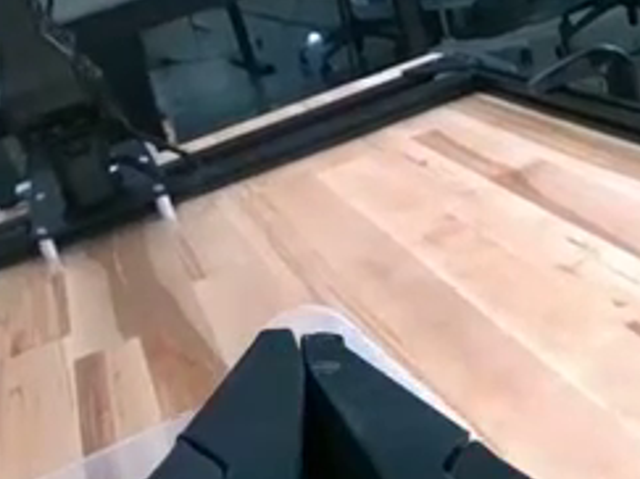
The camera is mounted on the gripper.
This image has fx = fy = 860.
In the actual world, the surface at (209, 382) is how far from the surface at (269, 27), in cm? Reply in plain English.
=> The estimated distance from the surface at (269, 27) to the surface at (209, 382) is 342.2 cm.
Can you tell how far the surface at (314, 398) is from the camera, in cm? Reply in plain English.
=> The estimated depth of the surface at (314, 398) from the camera is 8.7 cm.
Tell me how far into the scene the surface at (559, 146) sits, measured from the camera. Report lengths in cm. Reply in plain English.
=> The depth of the surface at (559, 146) is 64.5 cm.
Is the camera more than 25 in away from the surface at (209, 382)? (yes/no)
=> no
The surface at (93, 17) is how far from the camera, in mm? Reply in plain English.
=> The distance from the camera to the surface at (93, 17) is 1183 mm.
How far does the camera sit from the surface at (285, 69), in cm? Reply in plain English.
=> The distance between the lens and the surface at (285, 69) is 357.2 cm.
